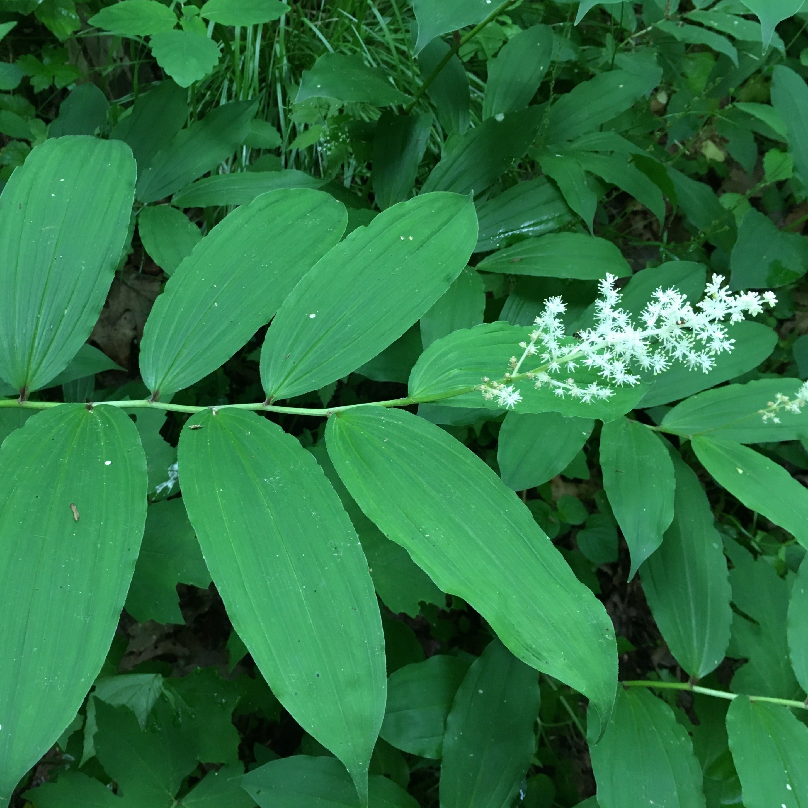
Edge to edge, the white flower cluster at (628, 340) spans 1.5in.
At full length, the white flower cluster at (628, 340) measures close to 4.1in.
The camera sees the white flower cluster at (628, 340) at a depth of 9.3in.
